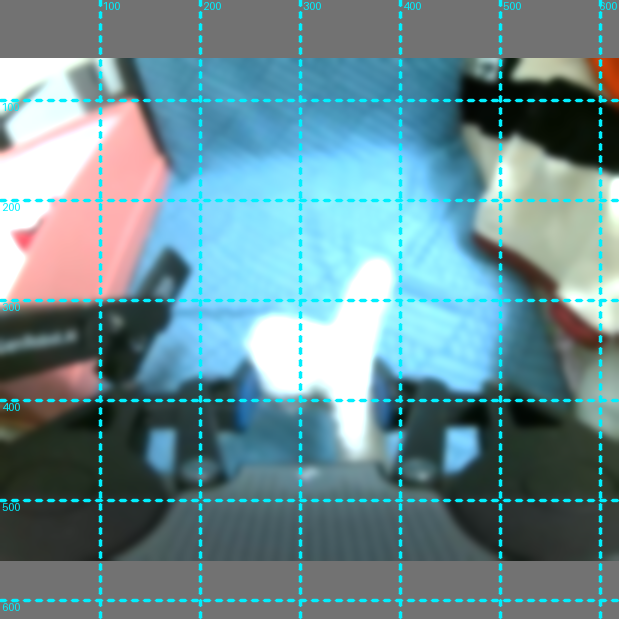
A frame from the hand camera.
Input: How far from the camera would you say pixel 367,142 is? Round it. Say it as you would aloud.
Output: Thirty-nine centimetres
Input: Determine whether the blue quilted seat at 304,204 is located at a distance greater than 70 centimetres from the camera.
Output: Nope
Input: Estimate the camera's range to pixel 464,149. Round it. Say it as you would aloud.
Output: Thirty-seven centimetres
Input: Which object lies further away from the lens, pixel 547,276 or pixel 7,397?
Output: Pixel 547,276
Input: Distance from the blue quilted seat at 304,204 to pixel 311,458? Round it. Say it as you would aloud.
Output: Twenty-four centimetres
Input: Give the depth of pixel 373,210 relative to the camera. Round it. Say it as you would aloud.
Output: Thirty-four centimetres
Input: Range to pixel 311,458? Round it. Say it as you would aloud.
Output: Twenty-three centimetres
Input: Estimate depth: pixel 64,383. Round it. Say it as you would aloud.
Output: Twenty-three centimetres
